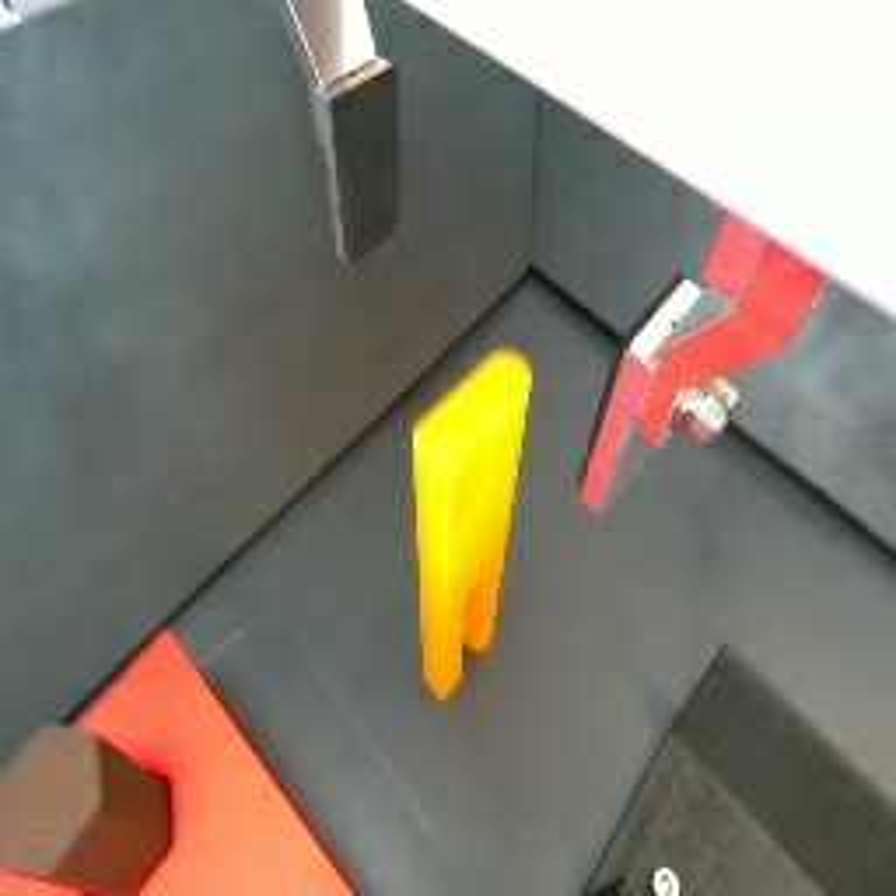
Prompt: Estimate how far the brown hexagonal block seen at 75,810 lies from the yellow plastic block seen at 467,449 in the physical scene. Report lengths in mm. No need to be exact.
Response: 137

